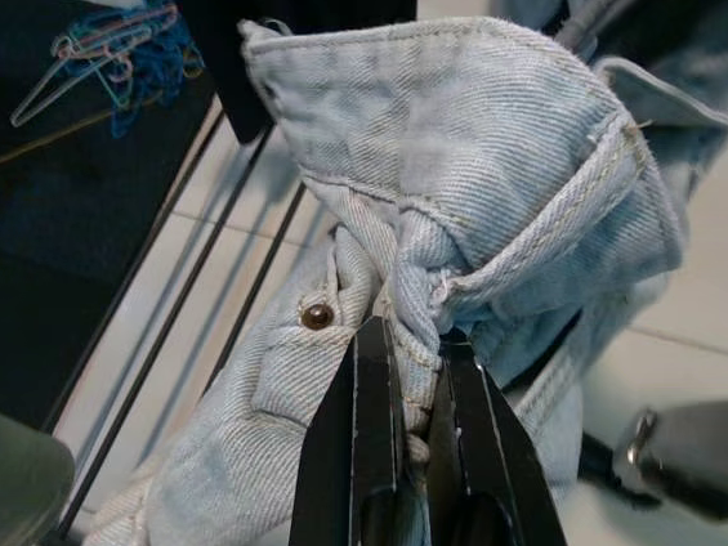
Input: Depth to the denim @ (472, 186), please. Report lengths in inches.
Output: 3 inches
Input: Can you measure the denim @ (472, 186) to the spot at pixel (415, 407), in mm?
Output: 38 millimeters
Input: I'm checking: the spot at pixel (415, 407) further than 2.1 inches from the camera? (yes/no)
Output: Yes
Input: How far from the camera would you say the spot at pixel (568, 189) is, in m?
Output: 0.08 meters
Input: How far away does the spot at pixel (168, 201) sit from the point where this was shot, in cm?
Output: 102 centimeters
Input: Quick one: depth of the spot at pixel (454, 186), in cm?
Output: 9 centimeters
